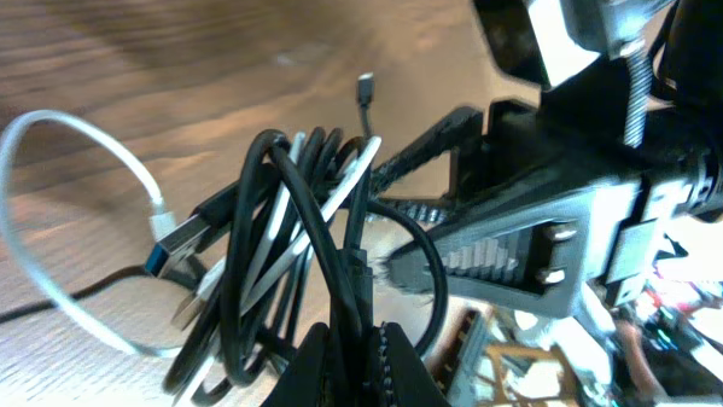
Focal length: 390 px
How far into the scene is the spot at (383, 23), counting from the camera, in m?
0.491 m
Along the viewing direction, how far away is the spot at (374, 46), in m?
0.472 m
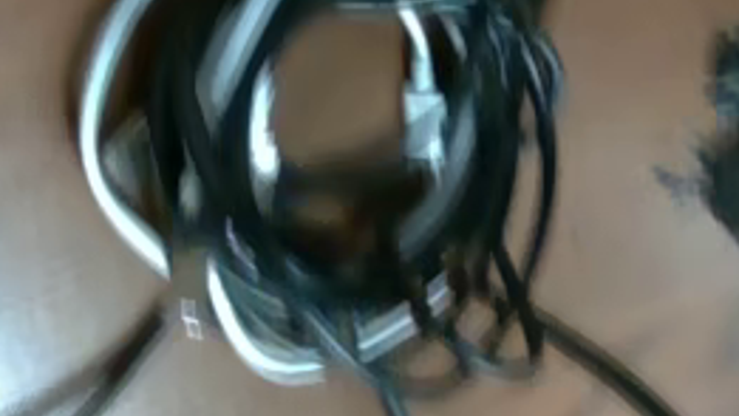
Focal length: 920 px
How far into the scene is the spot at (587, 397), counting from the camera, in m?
0.319 m
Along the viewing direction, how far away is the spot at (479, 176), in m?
0.231 m
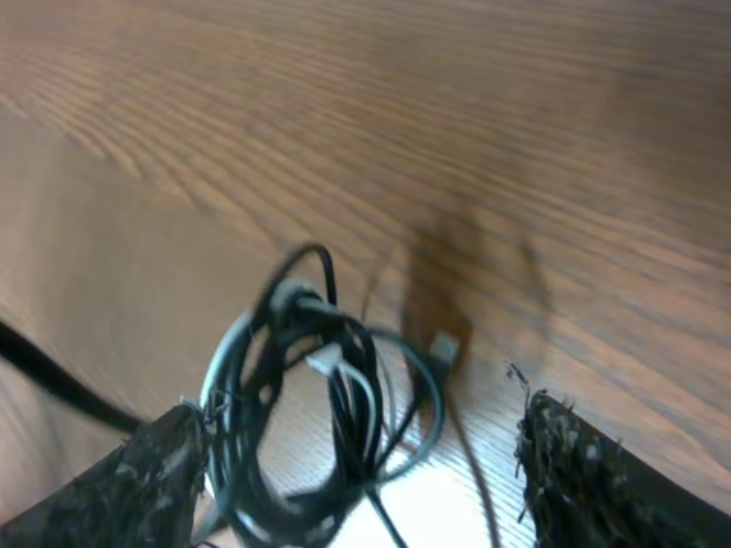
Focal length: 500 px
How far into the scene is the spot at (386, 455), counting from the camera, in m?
0.276 m
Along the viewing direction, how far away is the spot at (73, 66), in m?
0.490 m
